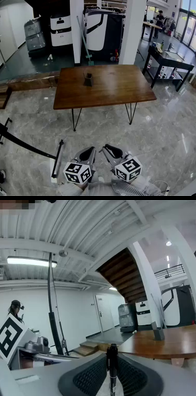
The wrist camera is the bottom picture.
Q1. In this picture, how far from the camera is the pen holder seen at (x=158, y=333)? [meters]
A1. 0.472 m

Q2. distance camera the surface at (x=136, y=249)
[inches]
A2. 65.7 in

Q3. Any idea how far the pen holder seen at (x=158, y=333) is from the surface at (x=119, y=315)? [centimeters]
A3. 231.5 cm

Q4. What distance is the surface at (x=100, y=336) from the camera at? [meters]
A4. 2.931 m

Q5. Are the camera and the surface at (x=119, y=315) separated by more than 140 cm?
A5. yes

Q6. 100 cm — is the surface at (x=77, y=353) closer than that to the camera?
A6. no

